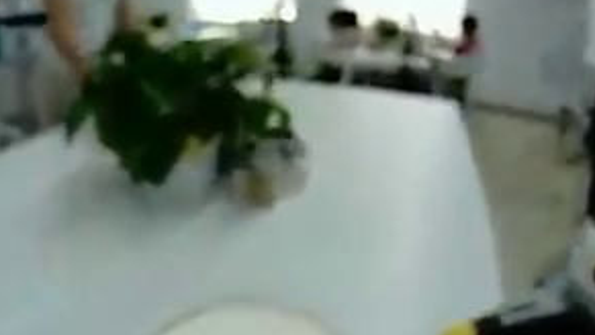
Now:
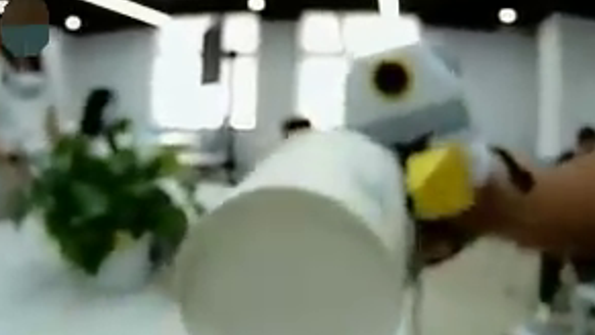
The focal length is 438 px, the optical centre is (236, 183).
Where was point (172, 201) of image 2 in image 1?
[244, 96]
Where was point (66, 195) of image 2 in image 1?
[128, 96]
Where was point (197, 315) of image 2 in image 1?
moved
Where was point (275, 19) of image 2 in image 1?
out of view
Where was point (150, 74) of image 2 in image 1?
out of view
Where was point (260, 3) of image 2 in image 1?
out of view
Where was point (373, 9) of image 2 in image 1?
out of view
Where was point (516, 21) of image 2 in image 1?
out of view
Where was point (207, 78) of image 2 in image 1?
out of view
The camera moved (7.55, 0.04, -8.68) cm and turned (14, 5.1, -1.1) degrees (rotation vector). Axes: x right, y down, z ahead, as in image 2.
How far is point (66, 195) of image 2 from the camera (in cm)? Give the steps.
In image 1: (128, 96)
Lens distortion: too large to triangulate
Depth ≈ 73.6 cm
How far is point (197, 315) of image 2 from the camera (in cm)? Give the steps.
In image 1: it moved, so can't triangulate
Depth ≈ 9.6 cm
